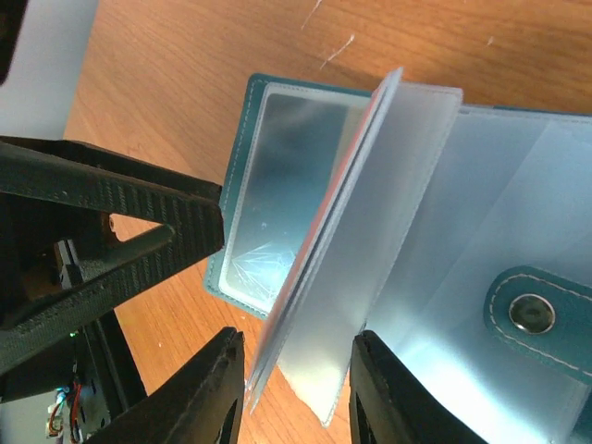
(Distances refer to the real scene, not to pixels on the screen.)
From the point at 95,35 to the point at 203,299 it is 14 in.
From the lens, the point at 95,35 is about 16 in away.
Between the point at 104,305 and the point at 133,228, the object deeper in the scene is the point at 133,228.
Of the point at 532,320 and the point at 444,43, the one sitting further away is the point at 444,43.
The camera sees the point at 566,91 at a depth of 4 in.
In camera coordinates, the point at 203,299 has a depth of 9 in.
